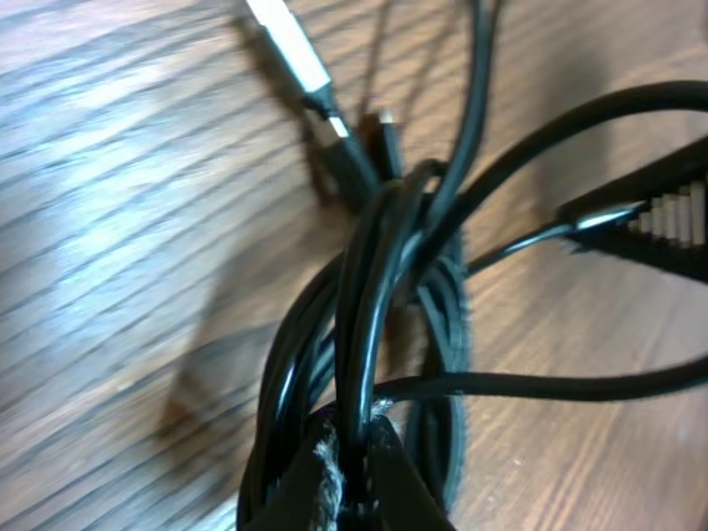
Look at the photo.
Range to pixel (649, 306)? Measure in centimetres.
30.8 centimetres.
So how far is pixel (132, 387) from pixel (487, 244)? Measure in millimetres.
145 millimetres.
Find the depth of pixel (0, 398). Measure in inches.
4.0 inches.
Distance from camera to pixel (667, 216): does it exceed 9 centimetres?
Yes.
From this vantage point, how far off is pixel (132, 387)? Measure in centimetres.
11.9 centimetres.
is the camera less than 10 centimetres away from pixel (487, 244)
No.
